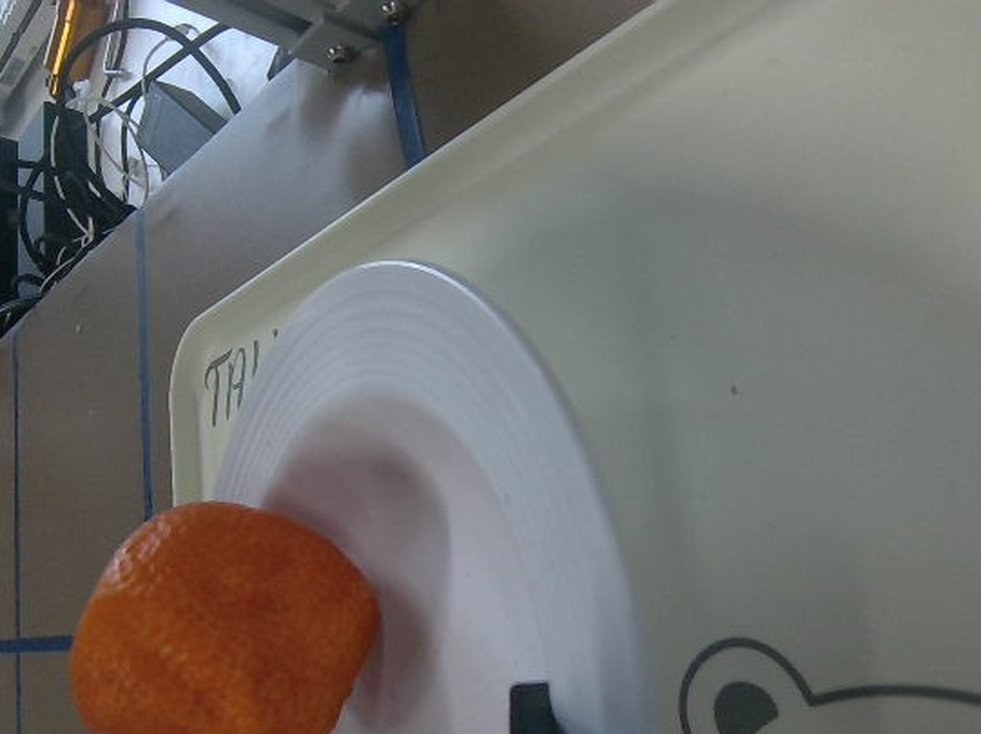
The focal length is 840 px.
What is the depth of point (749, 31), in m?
0.20
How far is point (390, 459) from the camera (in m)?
0.22
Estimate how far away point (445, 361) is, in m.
0.18
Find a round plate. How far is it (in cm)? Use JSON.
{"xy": [403, 426], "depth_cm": 20.8}
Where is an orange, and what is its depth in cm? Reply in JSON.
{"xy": [225, 635], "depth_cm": 22.9}
